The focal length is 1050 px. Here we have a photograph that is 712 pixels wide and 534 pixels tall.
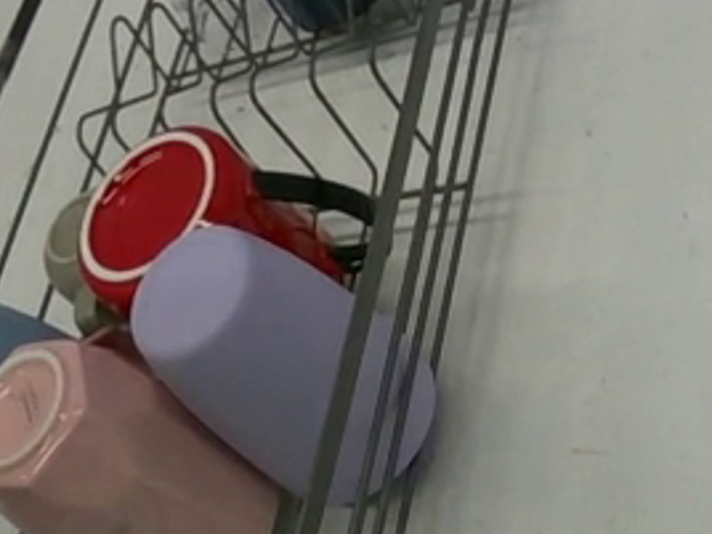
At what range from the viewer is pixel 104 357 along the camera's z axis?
1.197 ft

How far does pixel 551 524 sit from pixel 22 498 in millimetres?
190

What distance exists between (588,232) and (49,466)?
0.233 meters

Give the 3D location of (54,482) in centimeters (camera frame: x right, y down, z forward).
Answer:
(-10.2, 7.2, 34.1)

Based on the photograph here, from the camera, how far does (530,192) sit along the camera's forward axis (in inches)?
18.34

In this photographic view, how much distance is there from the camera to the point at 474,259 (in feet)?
1.517

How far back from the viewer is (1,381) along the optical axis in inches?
14.50

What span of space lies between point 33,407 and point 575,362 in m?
0.204

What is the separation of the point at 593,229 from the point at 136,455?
20.5 cm

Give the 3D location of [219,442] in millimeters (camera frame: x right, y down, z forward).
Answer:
(-51, 66, 386)

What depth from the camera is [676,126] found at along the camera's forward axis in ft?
1.466

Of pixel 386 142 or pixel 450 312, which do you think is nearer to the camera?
pixel 450 312

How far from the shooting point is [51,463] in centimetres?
33.8

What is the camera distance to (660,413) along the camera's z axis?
1.262 ft

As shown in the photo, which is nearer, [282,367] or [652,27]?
[282,367]

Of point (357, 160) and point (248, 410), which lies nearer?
point (248, 410)

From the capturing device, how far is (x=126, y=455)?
35.2 cm

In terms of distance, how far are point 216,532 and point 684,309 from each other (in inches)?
7.50

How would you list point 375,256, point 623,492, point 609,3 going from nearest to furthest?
1. point 375,256
2. point 623,492
3. point 609,3

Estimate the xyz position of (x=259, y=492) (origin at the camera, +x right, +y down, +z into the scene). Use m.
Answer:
(-0.038, 0.088, 0.401)

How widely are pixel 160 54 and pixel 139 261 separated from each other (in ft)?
0.983

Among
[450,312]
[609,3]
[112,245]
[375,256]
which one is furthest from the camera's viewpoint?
[609,3]

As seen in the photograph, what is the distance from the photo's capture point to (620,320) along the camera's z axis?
0.412 meters
